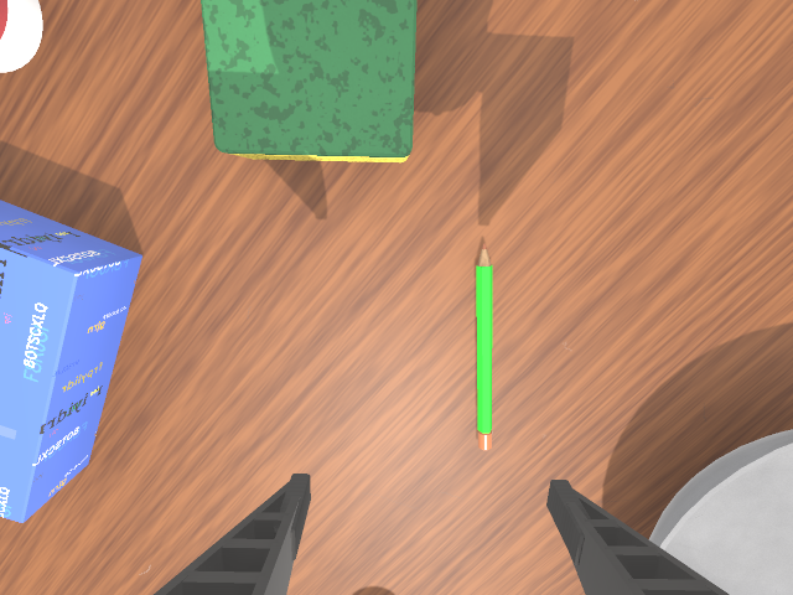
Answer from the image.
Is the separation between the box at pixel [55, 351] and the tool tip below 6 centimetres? No.
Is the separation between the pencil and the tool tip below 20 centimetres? Yes.
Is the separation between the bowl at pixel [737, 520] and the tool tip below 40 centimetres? Yes.
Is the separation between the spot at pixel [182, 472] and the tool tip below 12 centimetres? No.
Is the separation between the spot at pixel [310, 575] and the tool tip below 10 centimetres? No.
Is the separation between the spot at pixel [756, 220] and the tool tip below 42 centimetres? Yes.
